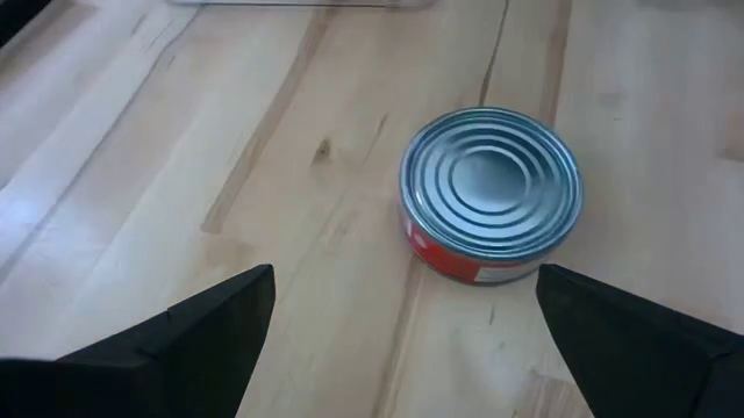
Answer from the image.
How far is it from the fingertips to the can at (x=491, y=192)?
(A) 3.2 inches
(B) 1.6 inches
A
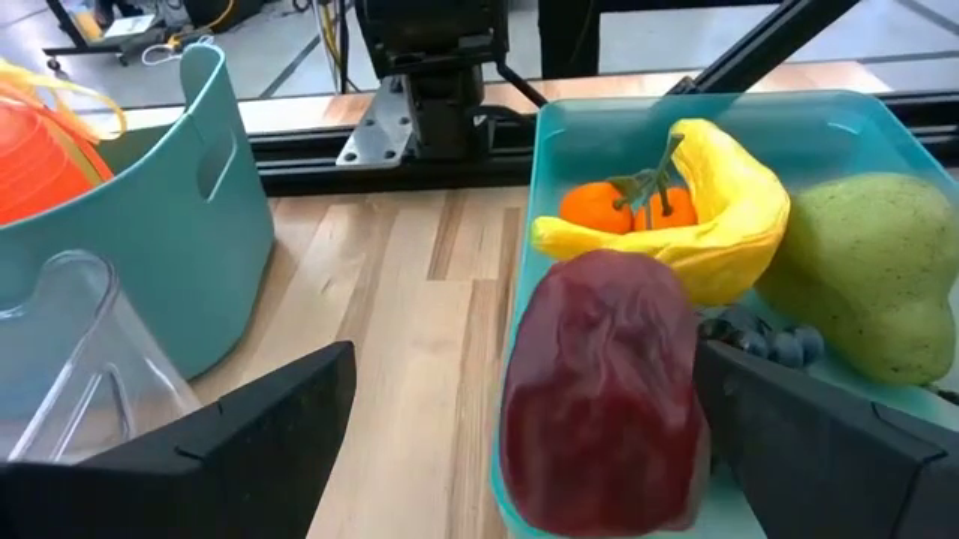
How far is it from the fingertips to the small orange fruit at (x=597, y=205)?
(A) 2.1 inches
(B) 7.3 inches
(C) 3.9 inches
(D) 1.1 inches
B
